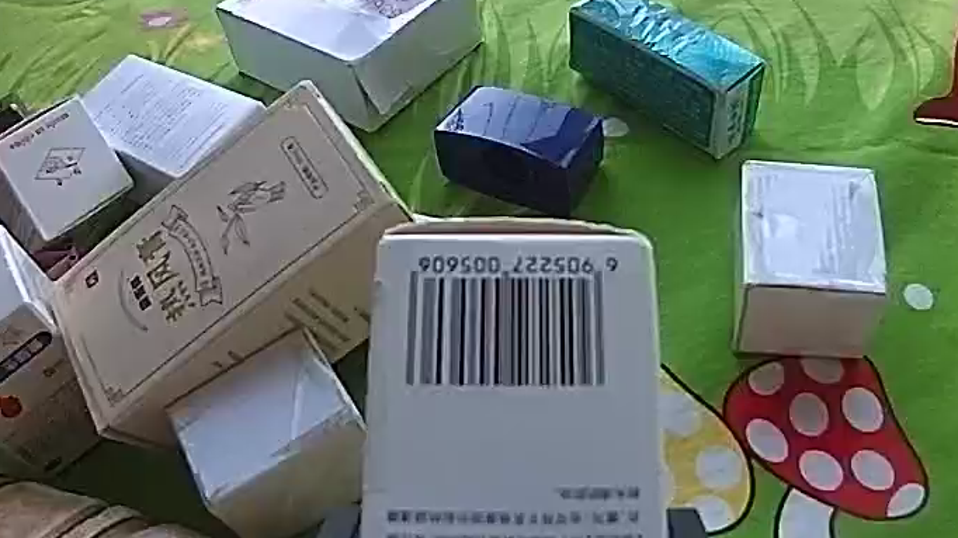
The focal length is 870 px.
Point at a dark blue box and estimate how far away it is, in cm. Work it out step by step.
Location: (519, 146)
Edge pixels: (441, 121), (595, 174)
Size in the image = √((595 - 441)² + (174 - 121)²) = 163 px
Physical size ≈ 5.4 cm
Distance = focal length · physical size / size in the image = 870 · 5.4 / 163 = 28.8 cm
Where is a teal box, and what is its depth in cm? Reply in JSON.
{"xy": [666, 62], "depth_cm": 27.6}
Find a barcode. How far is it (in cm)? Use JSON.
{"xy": [509, 330], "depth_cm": 11.6}
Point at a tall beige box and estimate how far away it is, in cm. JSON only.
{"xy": [238, 259], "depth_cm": 21.0}
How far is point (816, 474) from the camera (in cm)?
22.3
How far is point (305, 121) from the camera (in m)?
0.22
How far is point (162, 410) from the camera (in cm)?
21.1
